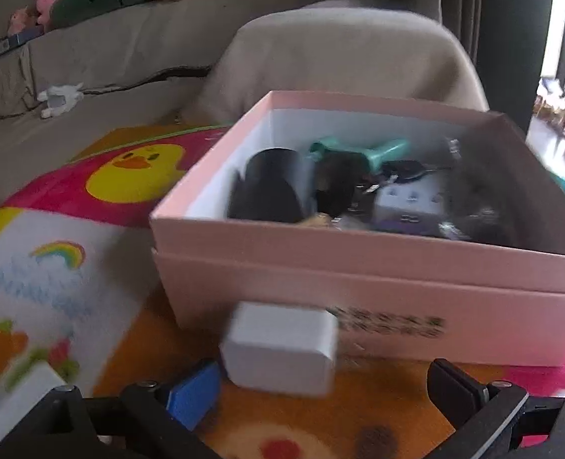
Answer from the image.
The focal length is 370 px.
* **point <396, 429> z distance from camera:** 132mm
* **nearer to lens (point <83, 178> / point <345, 278>):** Point <345, 278>
* **point <96, 209> distance from lens:** 290mm
* **farther from lens, point <160, 12> or point <510, 91>:** Point <160, 12>
* **straight-line distance point <83, 178> to point <345, 278>:** 313mm
* **camera-to-point <71, 20> distance:** 960mm
* **point <160, 12> distance from point <71, 20>:** 349mm
